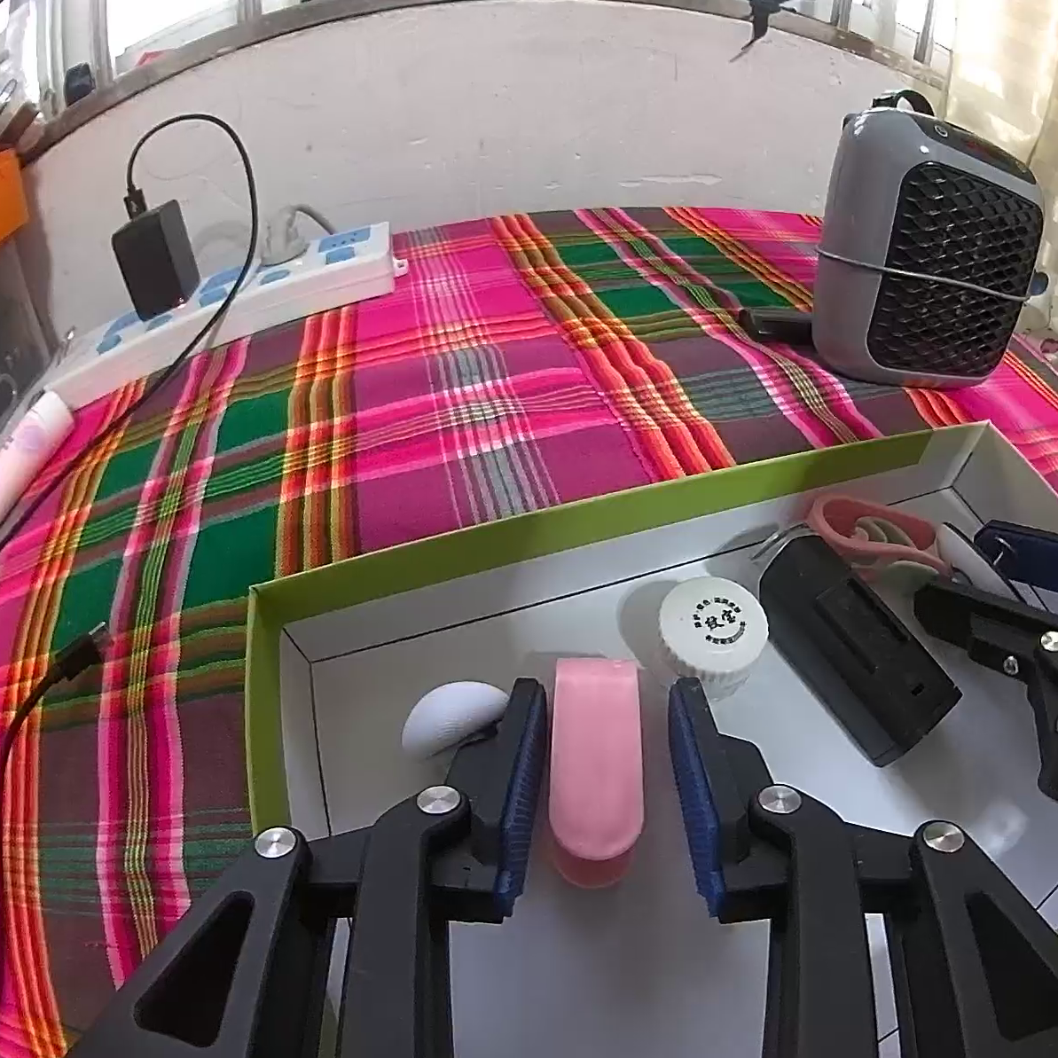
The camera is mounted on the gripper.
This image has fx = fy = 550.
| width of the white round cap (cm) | 2.5 |
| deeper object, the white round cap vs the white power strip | white power strip |
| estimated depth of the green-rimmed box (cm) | 12.8 |
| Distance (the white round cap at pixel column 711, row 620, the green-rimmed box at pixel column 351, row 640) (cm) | 9.0 |
